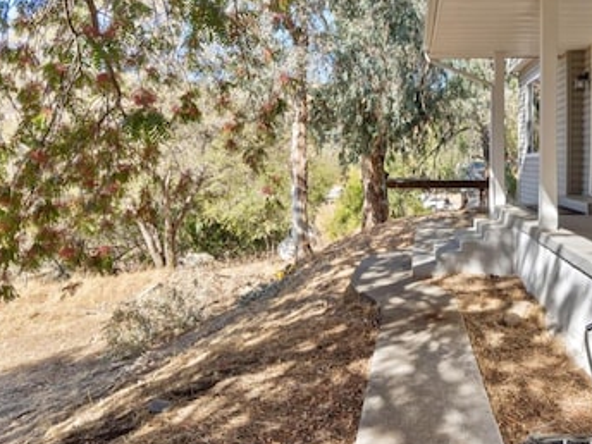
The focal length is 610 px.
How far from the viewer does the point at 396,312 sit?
5.04m

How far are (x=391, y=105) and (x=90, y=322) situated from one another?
7.60m

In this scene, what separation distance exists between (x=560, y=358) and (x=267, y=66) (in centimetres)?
651

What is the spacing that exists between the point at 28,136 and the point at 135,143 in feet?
3.66

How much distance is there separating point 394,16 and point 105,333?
807cm

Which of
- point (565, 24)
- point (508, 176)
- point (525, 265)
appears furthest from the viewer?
point (508, 176)

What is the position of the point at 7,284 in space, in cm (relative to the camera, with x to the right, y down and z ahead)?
(-263, 56, 626)

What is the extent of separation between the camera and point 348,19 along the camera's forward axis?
41.7 ft

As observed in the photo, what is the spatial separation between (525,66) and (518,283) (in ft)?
20.1

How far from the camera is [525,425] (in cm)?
317

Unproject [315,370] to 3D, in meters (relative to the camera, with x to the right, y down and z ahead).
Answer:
(0.15, 0.99, 4.23)

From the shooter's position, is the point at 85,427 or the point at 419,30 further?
the point at 419,30

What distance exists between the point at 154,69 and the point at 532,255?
4.45 metres

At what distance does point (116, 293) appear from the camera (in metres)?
14.7

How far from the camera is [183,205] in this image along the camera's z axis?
655 inches

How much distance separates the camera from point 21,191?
6284mm

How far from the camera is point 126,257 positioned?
19.5 meters

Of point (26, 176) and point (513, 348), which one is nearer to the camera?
point (513, 348)

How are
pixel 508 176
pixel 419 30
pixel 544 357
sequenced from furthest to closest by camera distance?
pixel 508 176 → pixel 419 30 → pixel 544 357

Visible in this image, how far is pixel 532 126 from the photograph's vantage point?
33.2ft

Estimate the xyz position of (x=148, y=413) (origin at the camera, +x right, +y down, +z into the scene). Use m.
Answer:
(-0.92, 1.22, 4.27)

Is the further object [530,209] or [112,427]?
[530,209]

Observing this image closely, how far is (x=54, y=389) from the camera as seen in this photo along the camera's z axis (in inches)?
341
